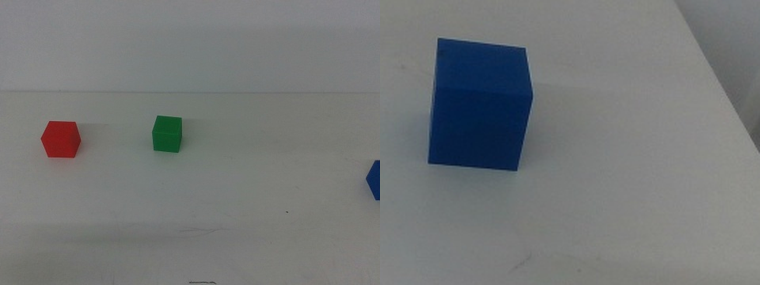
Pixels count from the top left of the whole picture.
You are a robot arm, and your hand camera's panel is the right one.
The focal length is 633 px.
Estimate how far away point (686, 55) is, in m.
0.513
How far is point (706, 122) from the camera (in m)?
0.433
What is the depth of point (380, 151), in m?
0.344
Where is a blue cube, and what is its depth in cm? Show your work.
Position in the image: (477, 105)
Opposite edges: (475, 167), (487, 44)
Size in pixels = sqrt((487 - 475)**2 + (167 - 44)**2) = 124 px
Physical size ~ 6.9 cm
Distance from the camera = focal length * physical size / size in pixels = 633 * 6.9 / 124 = 35.2 cm
